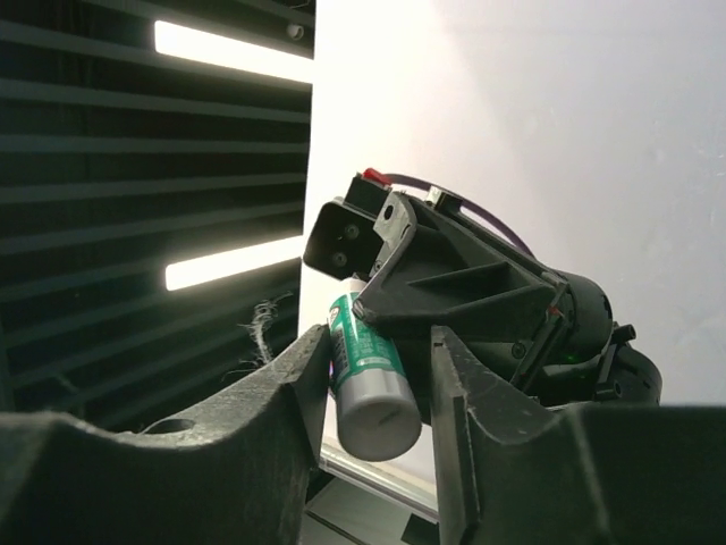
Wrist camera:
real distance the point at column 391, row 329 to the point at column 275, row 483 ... 6 centimetres
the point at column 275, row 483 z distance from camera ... 8 centimetres
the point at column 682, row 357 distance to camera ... 59 centimetres
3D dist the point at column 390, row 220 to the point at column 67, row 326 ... 212 centimetres
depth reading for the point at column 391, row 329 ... 14 centimetres
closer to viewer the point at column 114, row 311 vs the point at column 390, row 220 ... the point at column 390, row 220
